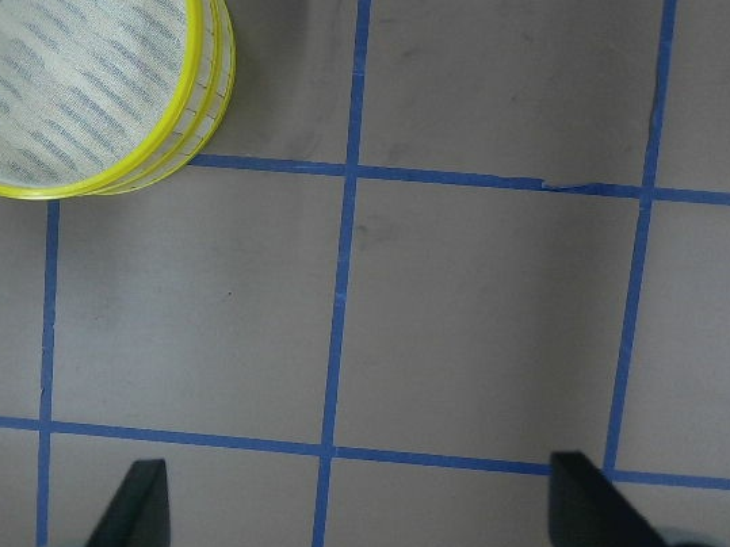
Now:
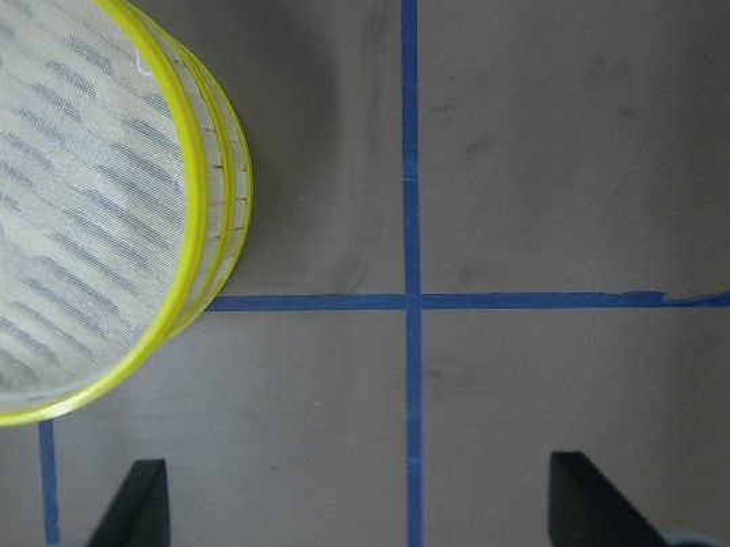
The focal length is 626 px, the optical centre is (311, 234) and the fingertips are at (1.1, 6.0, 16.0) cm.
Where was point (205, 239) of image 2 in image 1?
[195, 81]
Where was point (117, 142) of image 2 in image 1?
[136, 6]
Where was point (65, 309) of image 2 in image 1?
[85, 128]
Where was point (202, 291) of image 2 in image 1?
[188, 131]
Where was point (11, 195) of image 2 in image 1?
[53, 38]
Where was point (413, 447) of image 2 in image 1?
[340, 285]
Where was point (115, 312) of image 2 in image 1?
[123, 133]
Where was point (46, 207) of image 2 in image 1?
[79, 49]
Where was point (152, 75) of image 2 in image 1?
out of view
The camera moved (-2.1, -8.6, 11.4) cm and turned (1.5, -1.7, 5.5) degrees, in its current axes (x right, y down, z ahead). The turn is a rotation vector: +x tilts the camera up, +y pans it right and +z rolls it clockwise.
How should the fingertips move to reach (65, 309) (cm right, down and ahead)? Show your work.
Match in image 1: (85, 128)
Lens distortion: small
With the camera's turn undone = (85, 128) rotated by (-1.5, 1.7, -5.5) degrees = (98, 167)
Shift in y = 167 - 309 = -142 px
Pixels from centre = 167 - 234 = -67 px
Depth = (focal length × move down - pixels from centre × move ahead) / shift = (626 × (-8.6) - (-67) × 11.4) / (-142) = (-5383.6 - (-763.8)) / (-142) = -4619.8 / (-142) = 32.5 cm
Right of the camera = (x - centre x) × depth / focal length = (65 - 311) × 32.5 / 626 = -12.8 cm
Down from the camera = (y - centre y) × depth / focal length = (309 - 234) × 32.5 / 626 = 3.9 cm
Offset = (right, down, depth) - fingertips = (-12.8, 3.9, 32.5) - (1.1, 6.0, 16.0) = (-13.9, -2.1, 16.5) cm
Between the fingers? no
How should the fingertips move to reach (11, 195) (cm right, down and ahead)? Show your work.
Match in image 1: (53, 38)
Lens distortion: small
With the camera's turn undone = (53, 38) rotated by (-1.5, 1.7, -5.5) degrees = (60, 82)
Shift in y = 82 - 195 = -113 px
Pixels from centre = 82 - 234 = -152 px
Depth = (focal length × move down - pixels from centre × move ahead) / shift = (626 × (-8.6) - (-152) × 11.4) / (-113) = (-5383.6 - (-1732.8)) / (-113) = -3650.8 / (-113) = 32.3 cm
Right of the camera = (x - centre x) × depth / focal length = (11 - 311) × 32.3 / 626 = -15.5 cm
Down from the camera = (y - centre y) × depth / focal length = (195 - 234) × 32.3 / 626 = -2.0 cm
Offset = (right, down, depth) - fingertips = (-15.5, -2.0, 32.3) - (1.1, 6.0, 16.0) = (-16.6, -8.0, 16.3) cm
Between the fingers? no
